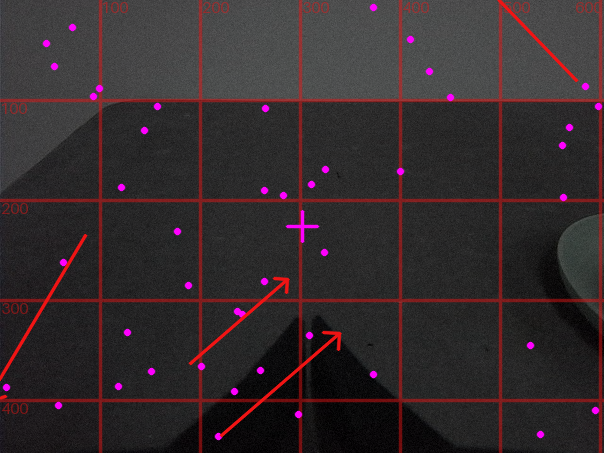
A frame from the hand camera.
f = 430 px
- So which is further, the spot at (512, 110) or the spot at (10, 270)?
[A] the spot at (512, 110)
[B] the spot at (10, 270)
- A
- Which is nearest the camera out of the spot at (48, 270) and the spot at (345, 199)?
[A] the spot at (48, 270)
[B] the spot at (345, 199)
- A
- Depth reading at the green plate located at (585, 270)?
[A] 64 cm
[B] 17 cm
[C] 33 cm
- C
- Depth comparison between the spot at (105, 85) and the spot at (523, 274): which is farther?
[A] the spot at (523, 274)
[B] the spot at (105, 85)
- B
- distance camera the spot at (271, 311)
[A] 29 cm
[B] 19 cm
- A
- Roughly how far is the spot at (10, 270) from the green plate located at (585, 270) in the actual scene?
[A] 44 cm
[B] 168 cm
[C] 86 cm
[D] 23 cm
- A
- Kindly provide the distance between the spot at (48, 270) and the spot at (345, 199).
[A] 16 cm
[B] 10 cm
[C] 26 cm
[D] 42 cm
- C
